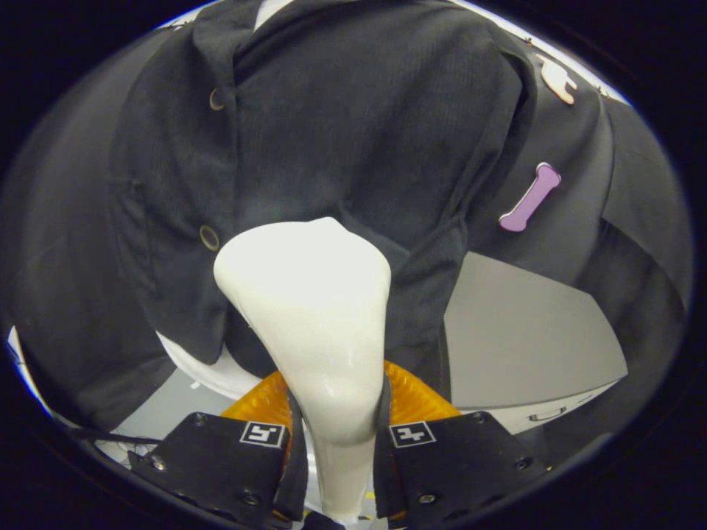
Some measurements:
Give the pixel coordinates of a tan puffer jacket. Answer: tan puffer jacket not found
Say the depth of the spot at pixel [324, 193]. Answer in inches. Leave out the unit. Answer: 5.4
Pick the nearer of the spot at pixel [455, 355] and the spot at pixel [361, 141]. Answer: spot at pixel [361, 141]
